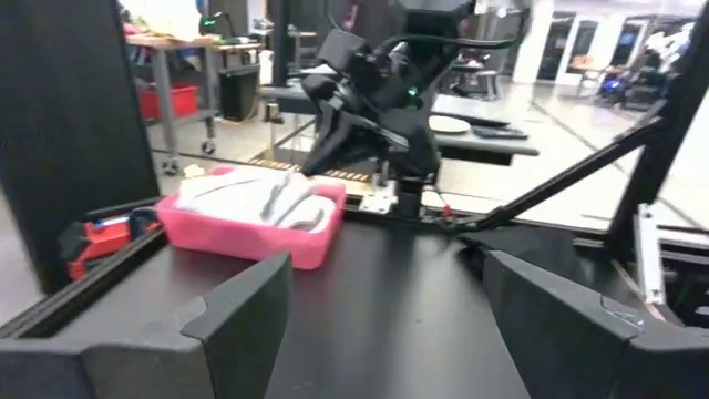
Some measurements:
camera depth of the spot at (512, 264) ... 9.3cm
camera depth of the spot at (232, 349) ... 6.6cm
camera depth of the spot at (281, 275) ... 9.3cm
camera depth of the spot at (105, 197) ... 154.4cm
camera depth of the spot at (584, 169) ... 55.7cm
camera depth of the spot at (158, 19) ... 257.0cm
